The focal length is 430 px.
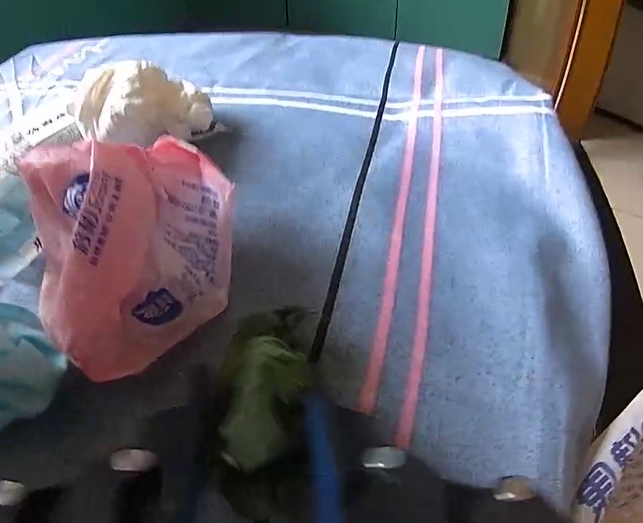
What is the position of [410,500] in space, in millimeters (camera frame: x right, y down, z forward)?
(17, 43, 69)

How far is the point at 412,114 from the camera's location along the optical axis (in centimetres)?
25.0

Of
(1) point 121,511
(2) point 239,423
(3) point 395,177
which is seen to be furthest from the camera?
(3) point 395,177

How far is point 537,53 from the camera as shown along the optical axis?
1.120 m

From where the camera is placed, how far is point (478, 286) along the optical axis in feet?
0.557

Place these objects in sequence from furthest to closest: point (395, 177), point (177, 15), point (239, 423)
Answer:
point (177, 15), point (395, 177), point (239, 423)

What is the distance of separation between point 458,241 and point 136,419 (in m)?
0.148

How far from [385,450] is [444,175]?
0.163 meters

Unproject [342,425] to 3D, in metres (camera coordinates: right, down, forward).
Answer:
(0.005, 0.037, 0.093)

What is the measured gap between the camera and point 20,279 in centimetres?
16.0

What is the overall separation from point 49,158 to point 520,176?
0.213 m

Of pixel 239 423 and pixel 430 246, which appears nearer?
pixel 239 423

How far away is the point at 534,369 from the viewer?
14.2 cm

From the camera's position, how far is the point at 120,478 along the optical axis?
6.6cm

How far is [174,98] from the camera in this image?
210 millimetres

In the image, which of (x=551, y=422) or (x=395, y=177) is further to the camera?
(x=395, y=177)

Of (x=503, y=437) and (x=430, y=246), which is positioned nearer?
(x=503, y=437)

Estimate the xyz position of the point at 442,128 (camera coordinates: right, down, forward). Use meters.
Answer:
(0.072, -0.077, 0.238)

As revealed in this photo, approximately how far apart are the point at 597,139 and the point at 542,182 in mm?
1414

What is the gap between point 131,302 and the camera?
0.119 metres

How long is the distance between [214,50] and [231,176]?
183 millimetres

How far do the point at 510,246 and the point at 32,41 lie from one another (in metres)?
1.139

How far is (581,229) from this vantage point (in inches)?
7.43
